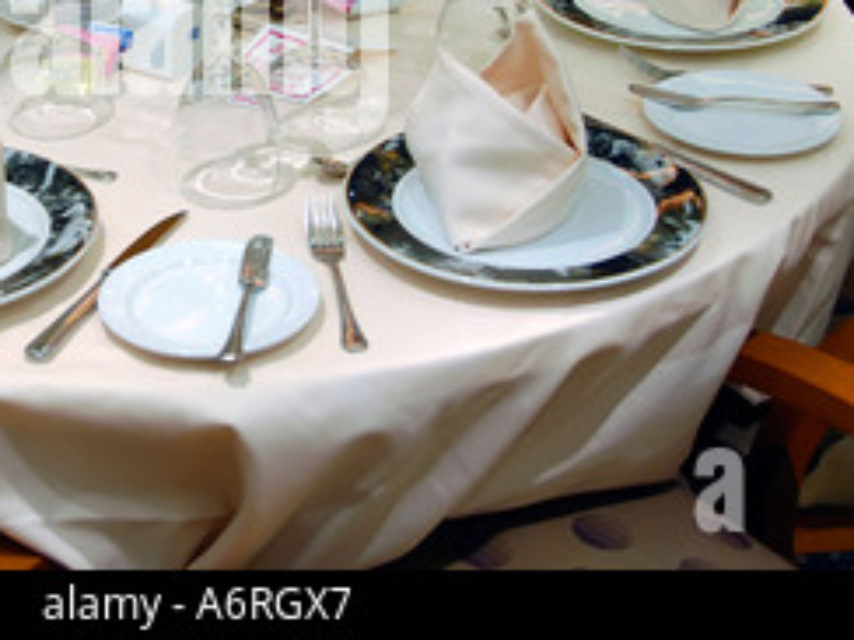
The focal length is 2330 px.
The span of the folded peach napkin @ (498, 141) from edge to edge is 0.15 m.
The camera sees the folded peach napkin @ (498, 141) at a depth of 1.87 m.
